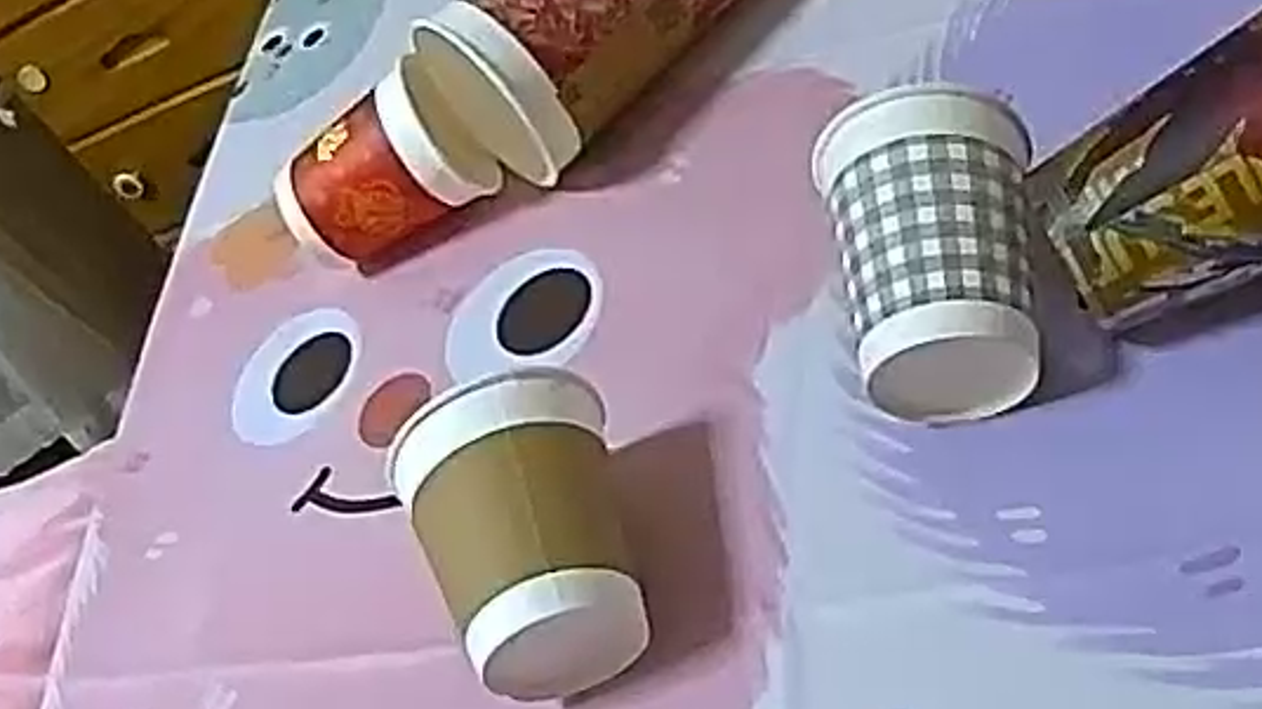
Direction check: does moving the tall red patterned cup near 615,5 to the short red cup near 368,189 mean going left or right in the image?
Left

Does the brown cup near 514,531 span less than 4 in in width?
Yes

In camera terms, the target is the short red cup near 368,189: what left/right, up/down and forward/back move should the grey checked cup near 933,253 make to get there? Report lengths in inches.
Left by 8.6 in, up by 2.0 in, forward by 6.1 in

What camera-frame translation would place the tall red patterned cup near 615,5 exactly where the brown cup near 514,531 is (left/right, up/down, forward/back)? Report lengths in inches.
Left by 0.6 in, down by 8.2 in, back by 5.2 in

